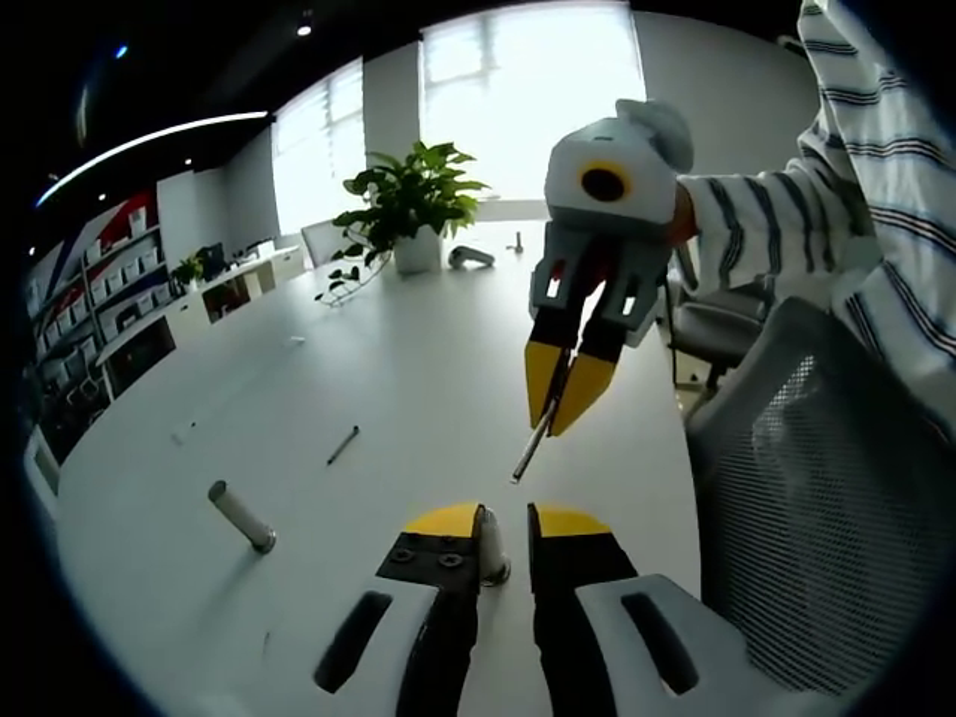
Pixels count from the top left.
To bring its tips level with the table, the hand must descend 8.6 centimetres.
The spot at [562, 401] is 9.4 centimetres above the table.
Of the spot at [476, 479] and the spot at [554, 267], the spot at [554, 267] is higher.
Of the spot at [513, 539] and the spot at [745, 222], the spot at [513, 539] is lower.
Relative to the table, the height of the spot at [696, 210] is 19.1 centimetres.
